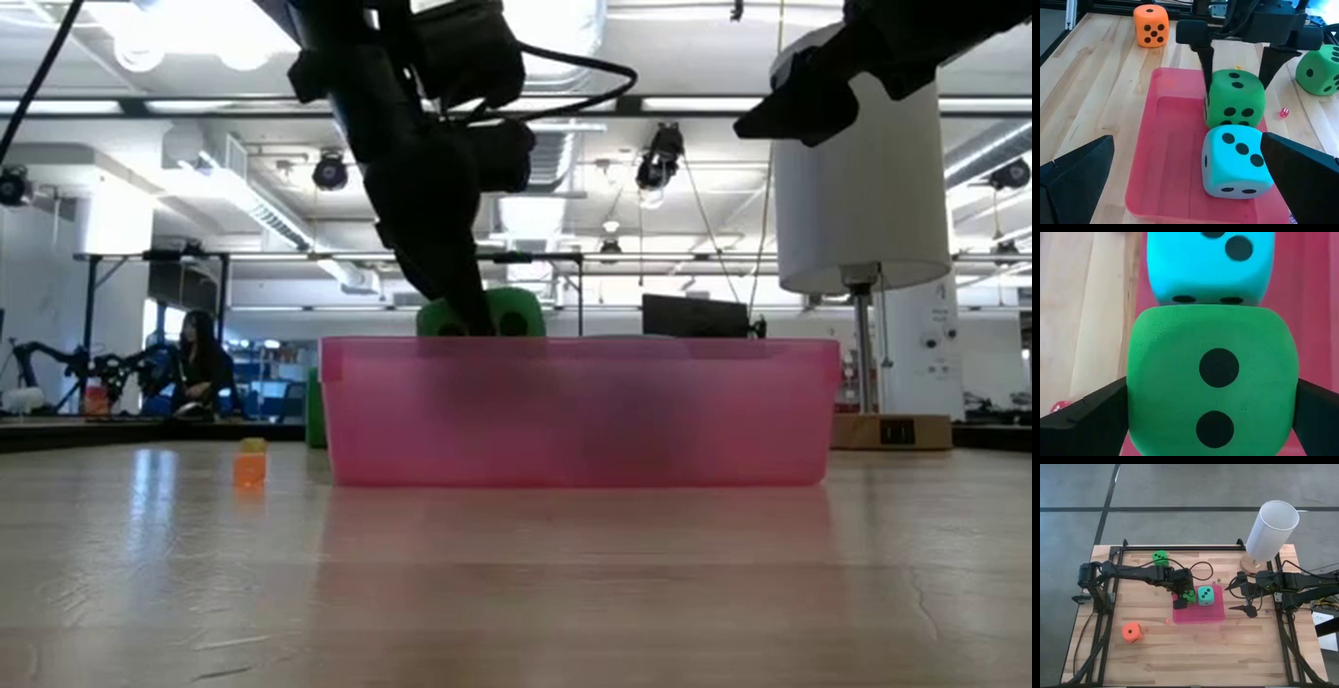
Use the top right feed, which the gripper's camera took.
the tiny red die at [1284, 112] z distance from camera (cm) ... 41
pixel [1115, 94] z distance from camera (cm) ... 41
pixel [1225, 83] z distance from camera (cm) ... 30
pixel [1114, 74] z distance from camera (cm) ... 44
